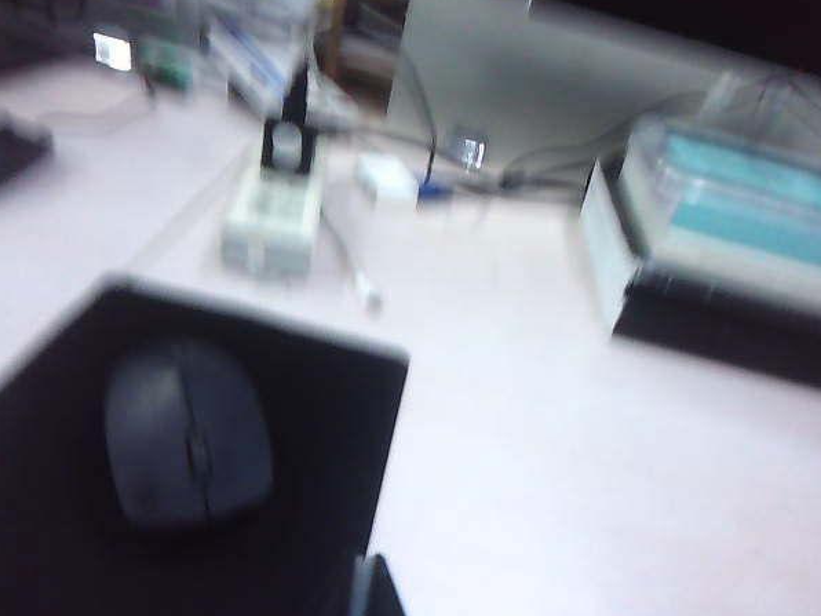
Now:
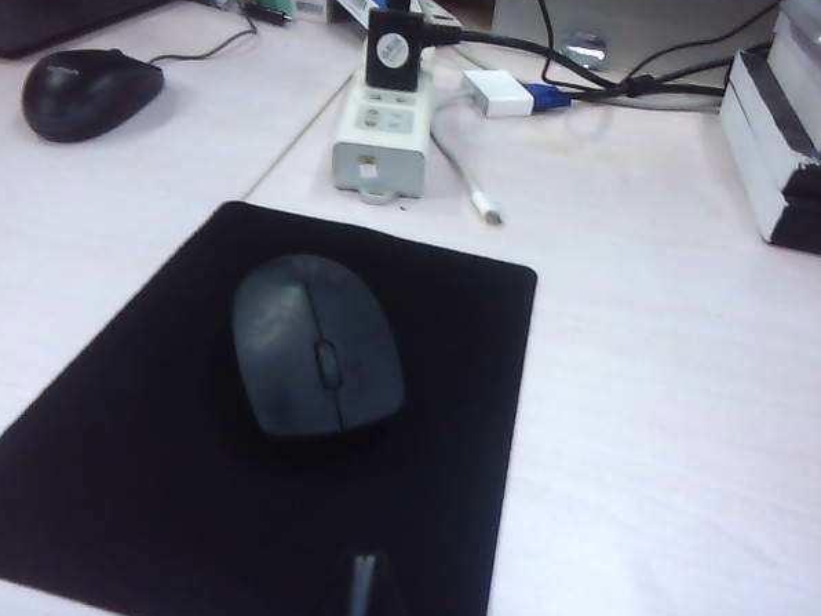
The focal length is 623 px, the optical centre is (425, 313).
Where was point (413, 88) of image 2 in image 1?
[307, 172]
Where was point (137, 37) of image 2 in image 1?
[25, 93]
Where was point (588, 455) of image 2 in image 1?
[442, 536]
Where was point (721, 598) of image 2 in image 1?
out of view
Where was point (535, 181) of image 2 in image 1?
[415, 265]
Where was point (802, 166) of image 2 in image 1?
[639, 269]
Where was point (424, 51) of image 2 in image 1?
[319, 137]
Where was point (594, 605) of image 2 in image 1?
out of view
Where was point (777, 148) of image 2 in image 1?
[621, 251]
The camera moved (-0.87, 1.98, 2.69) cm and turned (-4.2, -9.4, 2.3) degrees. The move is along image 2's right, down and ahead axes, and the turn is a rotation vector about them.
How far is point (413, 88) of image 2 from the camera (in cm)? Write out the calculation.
Match in image 1: (307, 172)
Lens distortion: small
With the camera's turn undone = (307, 172) rotated by (4.2, 9.4, -2.3) degrees = (403, 129)
Disparity in y = 129 - 88 = 41 px
Pixels from centre = 129 - 313 = -184 px
Depth = (focal length * move down - pixels from centre * move ahead) / disparity = (623 * 1.98 - (-184) * 2.69) / 41 = (1233.54 - (-494.96)) / 41 = 1728.5 / 41 = 42.2 cm
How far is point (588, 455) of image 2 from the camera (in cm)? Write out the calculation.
Match in image 1: (442, 536)
Lens distortion: small
With the camera's turn undone = (442, 536) rotated by (4.2, 9.4, -2.3) degrees = (552, 486)
Disparity in x = 552 - 588 = -36 px
Pixels from centre = 552 - 425 = 127 px
Depth = (focal length * move right - pixels from centre * move ahead) / disparity = (623 * (-0.87) - 127 * 2.69) / (-36) = (-542.01 - 341.63) / (-36) = -883.64 / (-36) = 24.5 cm
